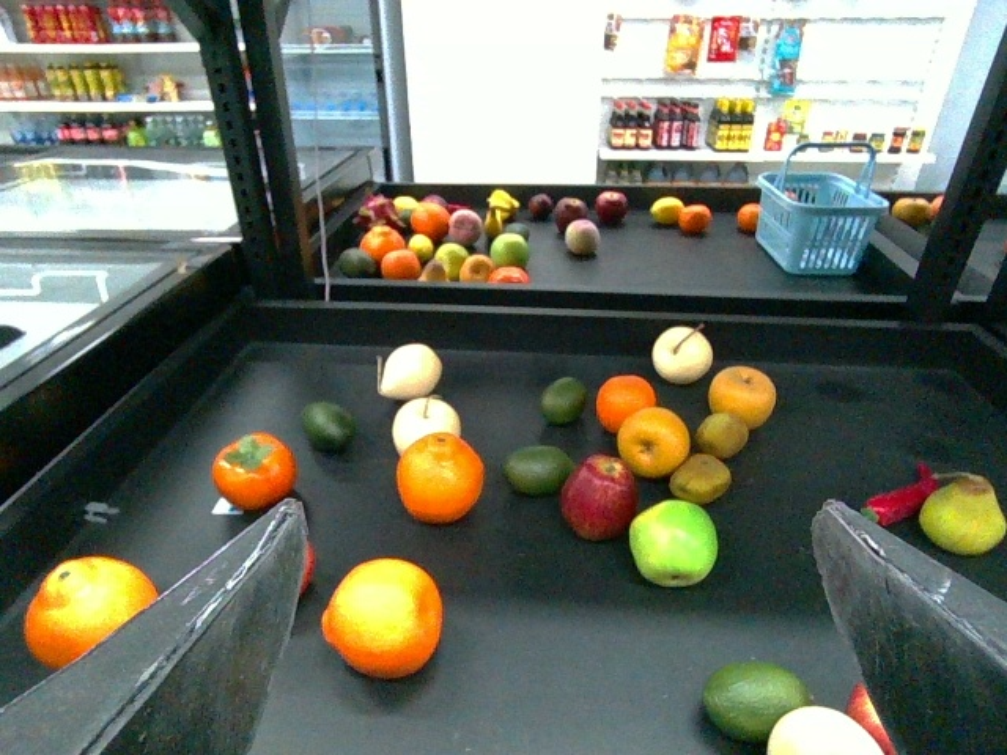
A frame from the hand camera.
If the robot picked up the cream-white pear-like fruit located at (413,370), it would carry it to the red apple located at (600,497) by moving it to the right in the frame.
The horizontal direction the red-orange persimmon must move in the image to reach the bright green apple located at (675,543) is right.
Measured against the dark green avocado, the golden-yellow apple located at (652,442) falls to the right in the image.
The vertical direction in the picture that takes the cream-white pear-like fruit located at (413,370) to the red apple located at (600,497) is down.
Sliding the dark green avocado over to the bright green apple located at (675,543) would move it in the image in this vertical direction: down.
